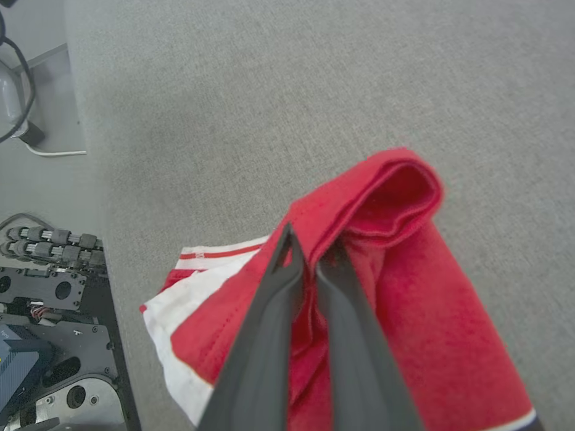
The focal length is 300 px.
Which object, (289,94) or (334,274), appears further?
(289,94)

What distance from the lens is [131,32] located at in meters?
0.309

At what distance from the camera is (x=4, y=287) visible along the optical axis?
0.448m

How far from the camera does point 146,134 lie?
0.264 metres

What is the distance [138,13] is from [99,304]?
366mm

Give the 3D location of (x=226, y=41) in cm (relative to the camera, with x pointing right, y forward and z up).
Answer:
(-5.6, 27.5, 15.9)

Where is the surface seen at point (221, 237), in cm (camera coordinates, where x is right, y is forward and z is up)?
(-4.6, 21.6, -1.5)

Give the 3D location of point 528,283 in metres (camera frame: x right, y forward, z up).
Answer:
(0.141, 0.166, -0.040)

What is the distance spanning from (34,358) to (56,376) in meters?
0.039

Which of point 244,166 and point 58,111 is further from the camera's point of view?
point 58,111

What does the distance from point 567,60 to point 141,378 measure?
1.312ft

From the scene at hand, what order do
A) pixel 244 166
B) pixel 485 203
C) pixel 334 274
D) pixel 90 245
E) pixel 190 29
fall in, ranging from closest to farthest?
pixel 334 274 → pixel 485 203 → pixel 244 166 → pixel 190 29 → pixel 90 245

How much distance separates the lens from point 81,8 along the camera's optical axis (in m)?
0.350

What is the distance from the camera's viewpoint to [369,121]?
0.220m

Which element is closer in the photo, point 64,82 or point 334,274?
point 334,274

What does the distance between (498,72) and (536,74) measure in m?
0.031

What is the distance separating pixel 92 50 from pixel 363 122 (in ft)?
0.975

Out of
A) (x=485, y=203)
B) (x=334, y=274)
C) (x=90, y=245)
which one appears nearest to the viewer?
(x=334, y=274)

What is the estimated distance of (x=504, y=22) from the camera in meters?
0.246

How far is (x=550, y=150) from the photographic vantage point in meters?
0.194

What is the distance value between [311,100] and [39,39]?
992mm

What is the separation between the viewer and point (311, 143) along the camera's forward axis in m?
0.223

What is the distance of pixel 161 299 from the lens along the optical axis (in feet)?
0.644
